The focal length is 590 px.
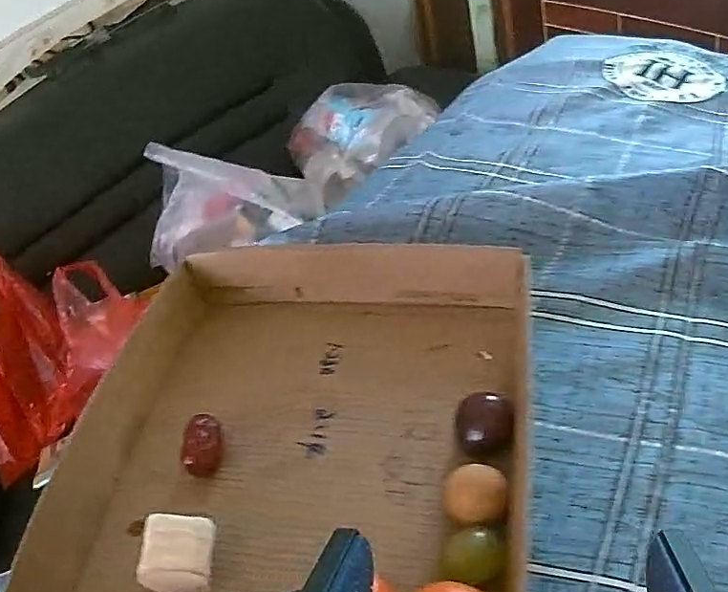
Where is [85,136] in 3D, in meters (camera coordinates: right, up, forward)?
(-0.510, 0.294, 0.952)

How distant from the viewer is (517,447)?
21.3 cm

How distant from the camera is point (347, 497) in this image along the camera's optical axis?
237 mm

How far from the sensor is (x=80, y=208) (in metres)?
0.949

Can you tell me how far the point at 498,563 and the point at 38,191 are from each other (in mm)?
995

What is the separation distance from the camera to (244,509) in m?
0.243

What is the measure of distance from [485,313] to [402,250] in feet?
0.180

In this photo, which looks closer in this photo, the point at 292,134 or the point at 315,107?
the point at 315,107

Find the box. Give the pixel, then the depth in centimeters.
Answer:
(364, 305), 32.9 centimeters

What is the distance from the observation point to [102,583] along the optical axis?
227mm

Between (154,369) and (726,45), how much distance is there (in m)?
0.868

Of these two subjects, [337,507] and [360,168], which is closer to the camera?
[337,507]

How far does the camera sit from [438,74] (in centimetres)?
127.3

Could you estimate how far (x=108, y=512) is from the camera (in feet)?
0.838

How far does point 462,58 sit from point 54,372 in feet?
3.781

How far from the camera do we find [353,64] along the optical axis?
1.202 m

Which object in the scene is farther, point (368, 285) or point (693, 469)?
point (368, 285)

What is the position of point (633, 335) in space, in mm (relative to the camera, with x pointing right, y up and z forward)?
(135, -18, 275)
